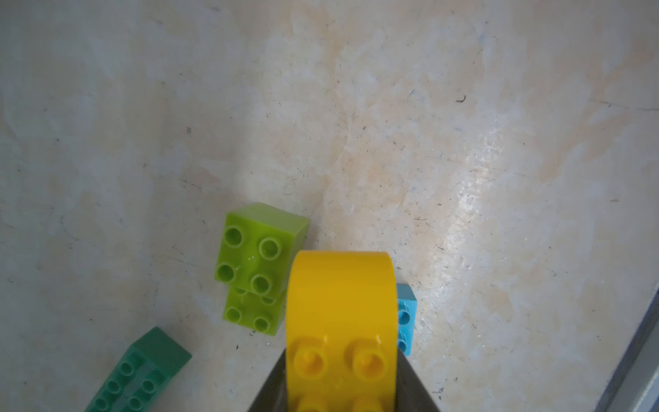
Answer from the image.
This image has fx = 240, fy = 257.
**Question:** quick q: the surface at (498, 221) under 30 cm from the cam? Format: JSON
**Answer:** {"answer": true}

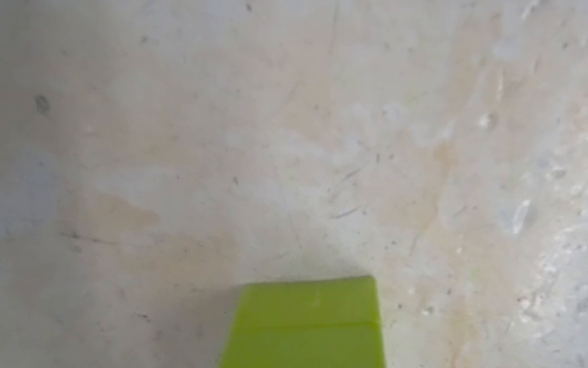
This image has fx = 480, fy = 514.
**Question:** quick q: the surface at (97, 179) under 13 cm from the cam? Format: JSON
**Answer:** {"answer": true}

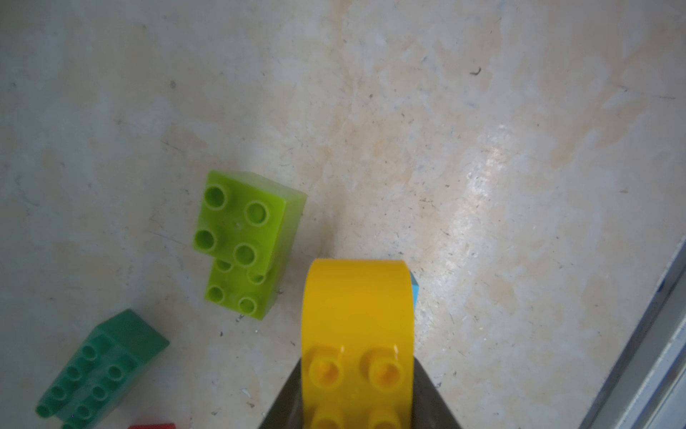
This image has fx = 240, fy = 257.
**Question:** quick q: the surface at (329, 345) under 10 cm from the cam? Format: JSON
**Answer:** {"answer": true}

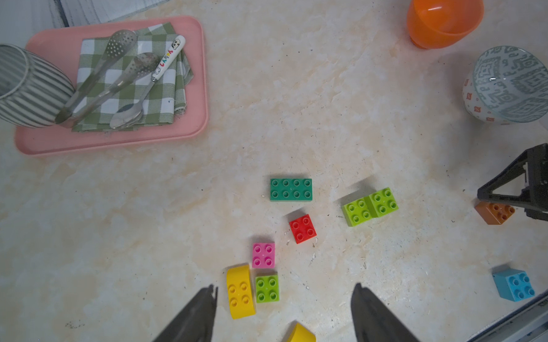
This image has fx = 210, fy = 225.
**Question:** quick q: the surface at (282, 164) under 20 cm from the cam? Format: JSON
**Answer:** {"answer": false}

